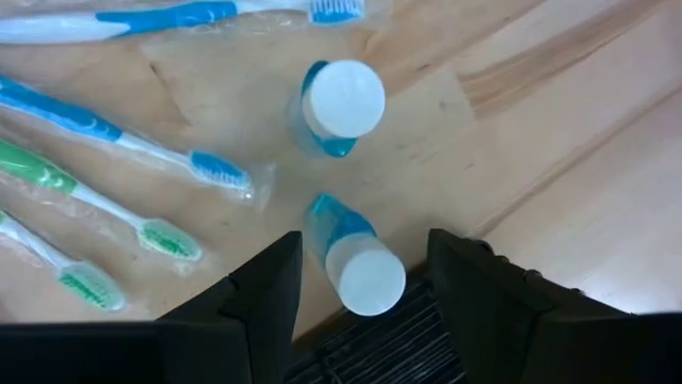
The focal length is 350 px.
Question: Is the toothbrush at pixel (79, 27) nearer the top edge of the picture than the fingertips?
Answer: yes

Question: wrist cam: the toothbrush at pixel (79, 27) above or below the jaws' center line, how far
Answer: up: 7.0 centimeters

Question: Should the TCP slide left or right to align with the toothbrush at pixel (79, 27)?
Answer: left

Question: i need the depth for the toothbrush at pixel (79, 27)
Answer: 15.8 centimeters

